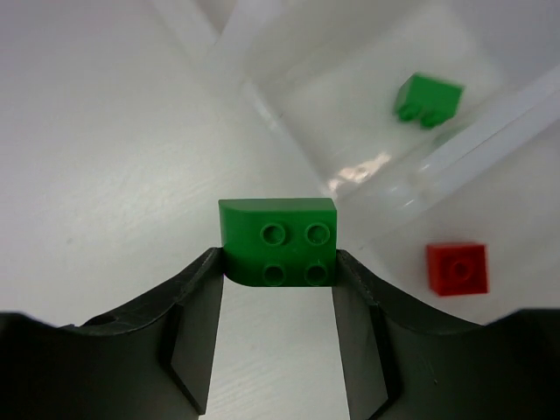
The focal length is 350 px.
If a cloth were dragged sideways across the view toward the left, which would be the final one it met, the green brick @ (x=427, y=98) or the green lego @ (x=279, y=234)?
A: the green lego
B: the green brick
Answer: A
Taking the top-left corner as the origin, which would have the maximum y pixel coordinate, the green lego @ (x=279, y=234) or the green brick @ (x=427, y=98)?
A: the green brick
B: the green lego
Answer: B
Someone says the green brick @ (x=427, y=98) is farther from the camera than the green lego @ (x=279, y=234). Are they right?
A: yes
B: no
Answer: A
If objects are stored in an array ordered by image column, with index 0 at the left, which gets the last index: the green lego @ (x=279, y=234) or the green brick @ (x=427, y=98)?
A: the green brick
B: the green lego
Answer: A
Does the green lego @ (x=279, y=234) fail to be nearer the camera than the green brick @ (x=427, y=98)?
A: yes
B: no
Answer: B
